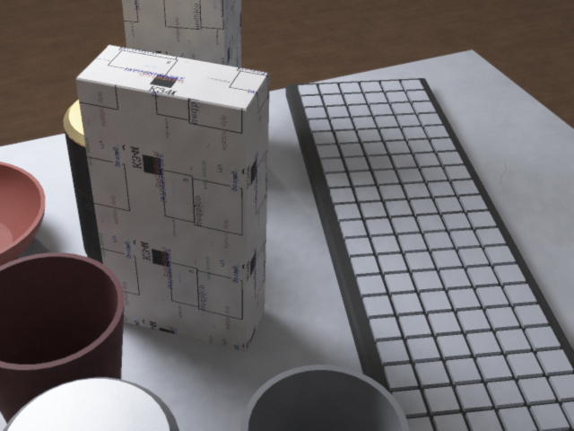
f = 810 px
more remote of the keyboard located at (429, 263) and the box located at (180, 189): the keyboard
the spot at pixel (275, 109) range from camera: 72.3 cm
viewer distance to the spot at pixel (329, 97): 71.0 cm
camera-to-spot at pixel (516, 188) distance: 64.6 cm
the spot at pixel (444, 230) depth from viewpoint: 57.8 cm
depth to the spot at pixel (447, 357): 48.7 cm
